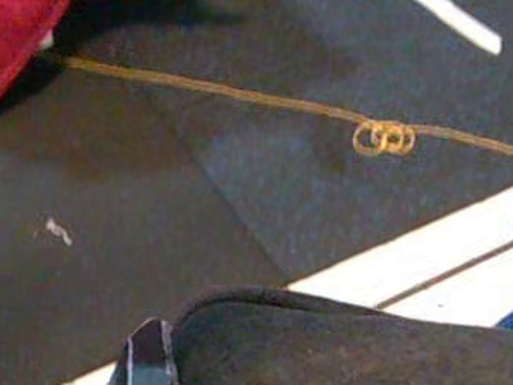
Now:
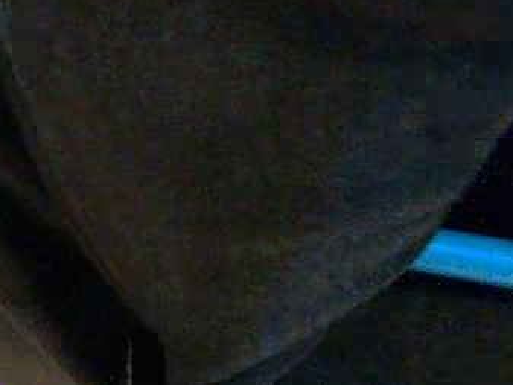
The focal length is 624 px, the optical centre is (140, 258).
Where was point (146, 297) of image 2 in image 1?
moved
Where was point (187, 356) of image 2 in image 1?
moved
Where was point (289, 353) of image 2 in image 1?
on the gripper
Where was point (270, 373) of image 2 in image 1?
on the gripper
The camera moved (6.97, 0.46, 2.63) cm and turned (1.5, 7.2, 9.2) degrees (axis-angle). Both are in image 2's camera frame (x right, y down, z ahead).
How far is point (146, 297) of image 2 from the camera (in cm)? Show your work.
Same point in image 1: it moved, so can't triangulate
Depth ~ 7.5 cm
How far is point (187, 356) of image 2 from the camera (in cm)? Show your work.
Same point in image 1: it moved, so can't triangulate
Depth ~ 7.5 cm
